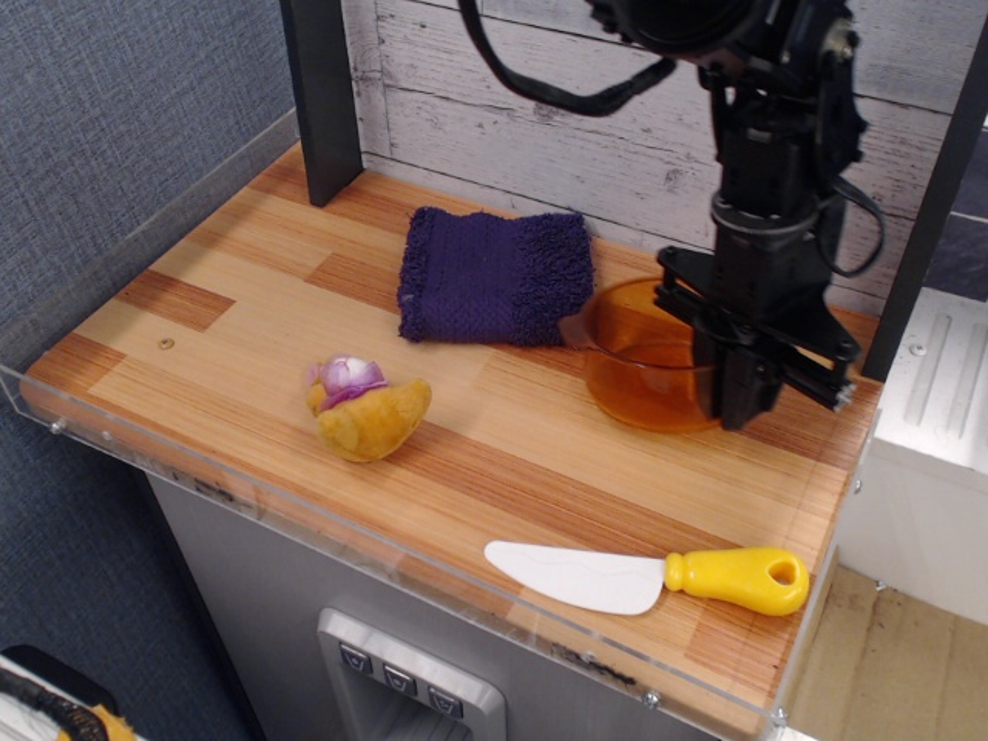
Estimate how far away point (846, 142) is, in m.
0.34
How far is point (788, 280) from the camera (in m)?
0.38
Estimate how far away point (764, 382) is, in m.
0.40
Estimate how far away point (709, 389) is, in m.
0.42
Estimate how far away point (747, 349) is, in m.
0.39
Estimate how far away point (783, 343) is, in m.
0.39
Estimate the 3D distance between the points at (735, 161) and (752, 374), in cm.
9.2
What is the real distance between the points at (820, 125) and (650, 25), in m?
0.09
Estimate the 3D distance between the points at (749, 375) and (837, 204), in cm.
7.7
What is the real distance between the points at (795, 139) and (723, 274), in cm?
6.9
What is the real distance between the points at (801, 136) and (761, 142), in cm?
1.4
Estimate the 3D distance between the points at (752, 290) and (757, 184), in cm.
4.6
